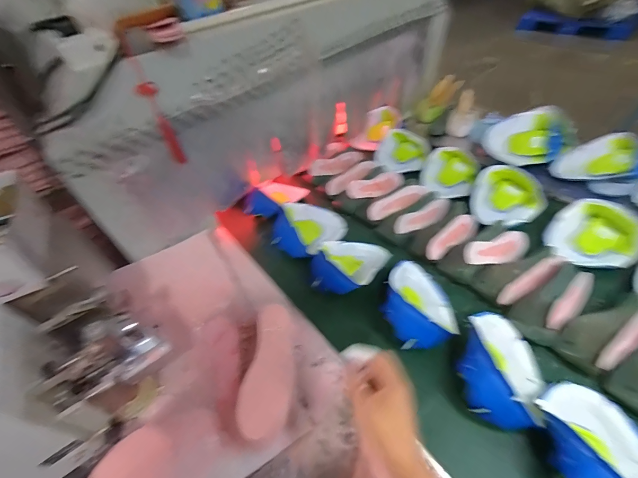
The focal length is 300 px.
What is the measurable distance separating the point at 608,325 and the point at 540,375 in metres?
0.161

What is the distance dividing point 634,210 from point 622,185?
72 millimetres

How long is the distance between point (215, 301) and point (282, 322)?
0.650ft

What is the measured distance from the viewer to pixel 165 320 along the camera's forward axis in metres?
0.668

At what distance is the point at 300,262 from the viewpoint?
0.810 metres

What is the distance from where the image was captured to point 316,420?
0.536 m

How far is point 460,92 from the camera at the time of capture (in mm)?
1145

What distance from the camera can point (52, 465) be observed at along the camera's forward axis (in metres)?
0.412

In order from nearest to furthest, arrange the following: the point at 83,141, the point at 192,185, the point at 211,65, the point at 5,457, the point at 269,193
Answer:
the point at 5,457, the point at 83,141, the point at 211,65, the point at 192,185, the point at 269,193

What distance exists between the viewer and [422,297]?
26.71 inches

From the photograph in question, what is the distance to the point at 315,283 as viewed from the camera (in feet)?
2.342

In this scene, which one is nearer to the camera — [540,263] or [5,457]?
[5,457]

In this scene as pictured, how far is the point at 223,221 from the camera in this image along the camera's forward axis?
34.90 inches

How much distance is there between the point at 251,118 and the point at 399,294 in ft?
1.862

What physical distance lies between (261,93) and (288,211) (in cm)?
31.1

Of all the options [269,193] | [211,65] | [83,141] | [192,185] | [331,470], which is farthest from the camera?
[269,193]

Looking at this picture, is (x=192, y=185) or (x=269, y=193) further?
(x=269, y=193)

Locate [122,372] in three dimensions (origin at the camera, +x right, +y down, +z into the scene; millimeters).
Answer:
(-317, 214, 487)

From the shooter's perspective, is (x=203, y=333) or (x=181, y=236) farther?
(x=181, y=236)

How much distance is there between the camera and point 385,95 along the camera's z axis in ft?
3.597

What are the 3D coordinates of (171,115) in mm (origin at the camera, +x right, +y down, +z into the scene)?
(-319, -267, 642)

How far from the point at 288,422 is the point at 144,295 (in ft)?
1.405

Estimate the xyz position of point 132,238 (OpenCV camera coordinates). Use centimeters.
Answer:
(-45.3, -0.2, 72.7)
